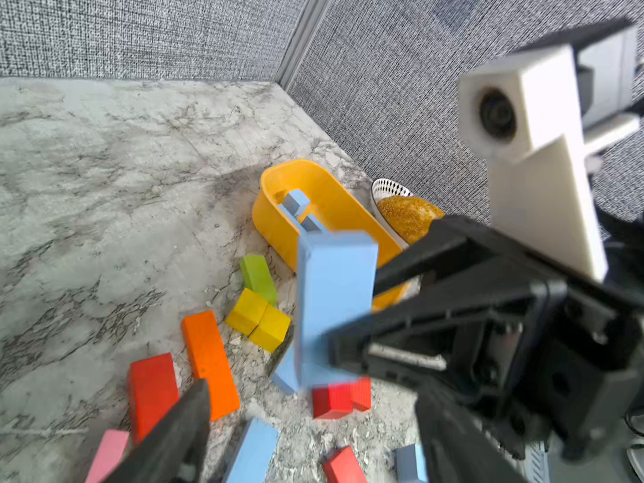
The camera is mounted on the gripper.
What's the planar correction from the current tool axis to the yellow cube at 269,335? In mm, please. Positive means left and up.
40, -139
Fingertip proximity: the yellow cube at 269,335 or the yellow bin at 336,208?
yellow cube
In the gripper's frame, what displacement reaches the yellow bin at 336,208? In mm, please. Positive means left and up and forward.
-46, -114, 386
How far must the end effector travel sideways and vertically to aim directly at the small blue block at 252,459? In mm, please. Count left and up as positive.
46, -175
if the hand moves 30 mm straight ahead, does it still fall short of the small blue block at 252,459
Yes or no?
yes
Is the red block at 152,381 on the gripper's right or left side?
left
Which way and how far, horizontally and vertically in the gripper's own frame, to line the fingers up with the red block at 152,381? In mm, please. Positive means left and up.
117, -109
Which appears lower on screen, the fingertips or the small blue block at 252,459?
the small blue block at 252,459
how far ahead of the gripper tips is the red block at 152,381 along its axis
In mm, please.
84
